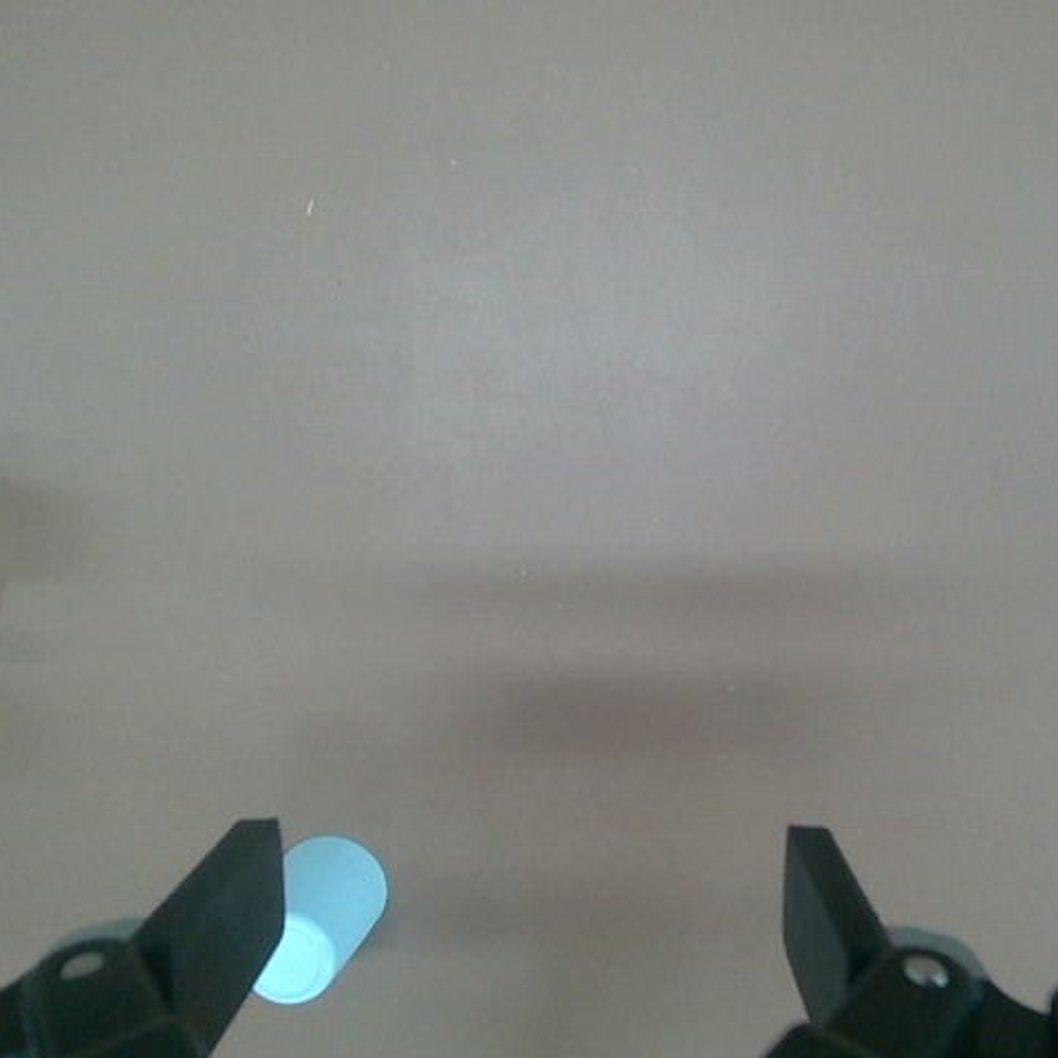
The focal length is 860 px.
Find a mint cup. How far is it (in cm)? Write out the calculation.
Pixel: (336, 882)
Edge pixels: (306, 1001), (345, 838)
Size in pixels = √((345 - 306)² + (1001 - 838)²) = 168 px
Actual size ≈ 10.7 cm
Distance from the camera = focal length × actual size / size in pixels = 860 × 10.7 / 168 = 54.8 cm
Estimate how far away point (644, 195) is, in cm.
52.1
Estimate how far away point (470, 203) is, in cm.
52.2
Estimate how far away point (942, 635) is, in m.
0.551
